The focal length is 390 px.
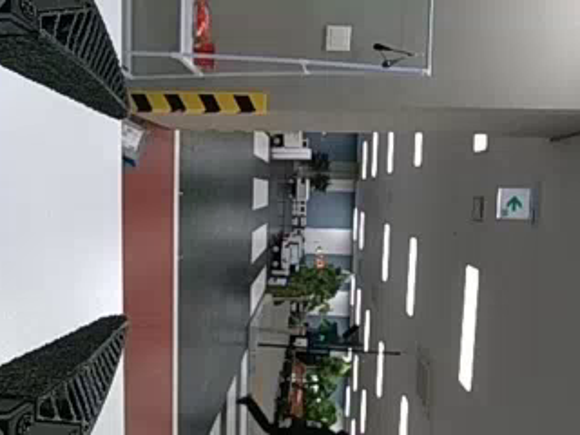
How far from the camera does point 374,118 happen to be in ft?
7.468

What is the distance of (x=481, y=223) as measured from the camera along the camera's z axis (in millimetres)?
3891

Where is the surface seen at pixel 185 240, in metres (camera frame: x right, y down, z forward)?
(-0.923, 0.201, 3.467)

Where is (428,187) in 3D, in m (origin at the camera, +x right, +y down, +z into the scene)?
(2.027, -0.438, 5.762)

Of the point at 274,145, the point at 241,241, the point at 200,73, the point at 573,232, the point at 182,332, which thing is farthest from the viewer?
the point at 274,145

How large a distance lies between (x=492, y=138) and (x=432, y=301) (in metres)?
2.522

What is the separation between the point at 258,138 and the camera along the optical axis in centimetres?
714.8

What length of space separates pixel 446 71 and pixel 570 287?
5.333 feet

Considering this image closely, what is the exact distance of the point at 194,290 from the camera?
3754 mm

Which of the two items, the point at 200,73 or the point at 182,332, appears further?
the point at 182,332

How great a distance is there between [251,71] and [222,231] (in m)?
2.917

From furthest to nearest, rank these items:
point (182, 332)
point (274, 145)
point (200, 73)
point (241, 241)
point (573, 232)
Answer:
point (274, 145) → point (241, 241) → point (182, 332) → point (573, 232) → point (200, 73)

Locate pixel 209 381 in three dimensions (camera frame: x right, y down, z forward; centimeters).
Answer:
(-90.1, 183.2, 436.0)

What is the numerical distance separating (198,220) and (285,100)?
205.5 centimetres

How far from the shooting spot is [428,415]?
5256mm

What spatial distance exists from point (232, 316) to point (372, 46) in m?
4.304

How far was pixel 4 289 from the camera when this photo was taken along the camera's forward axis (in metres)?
0.347

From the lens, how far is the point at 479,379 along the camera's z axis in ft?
12.392

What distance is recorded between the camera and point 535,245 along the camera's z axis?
2908mm

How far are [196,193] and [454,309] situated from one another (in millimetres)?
3195

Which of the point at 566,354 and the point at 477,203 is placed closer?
the point at 566,354

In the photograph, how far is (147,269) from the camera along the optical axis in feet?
8.936

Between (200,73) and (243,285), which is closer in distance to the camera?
(200,73)
